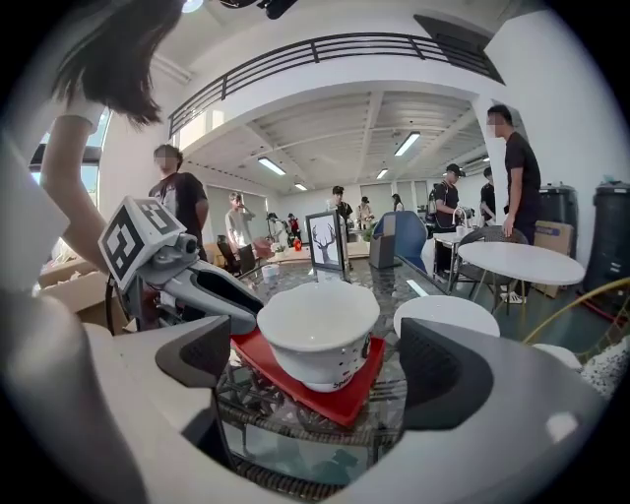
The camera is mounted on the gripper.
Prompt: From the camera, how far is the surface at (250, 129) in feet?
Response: The depth of the surface at (250, 129) is 6.2 ft.

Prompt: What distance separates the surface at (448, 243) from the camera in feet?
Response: The surface at (448, 243) is at a depth of 4.5 ft.

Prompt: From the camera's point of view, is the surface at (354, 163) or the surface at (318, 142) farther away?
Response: Of the surface at (318, 142) and the surface at (354, 163), the more distant from the viewpoint is the surface at (354, 163).

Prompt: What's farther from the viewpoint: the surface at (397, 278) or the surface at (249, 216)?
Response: Of the surface at (397, 278) and the surface at (249, 216), the camera is farther from the surface at (249, 216).

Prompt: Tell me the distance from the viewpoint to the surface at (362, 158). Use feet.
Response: Looking through the camera, the surface at (362, 158) is about 11.9 ft away.

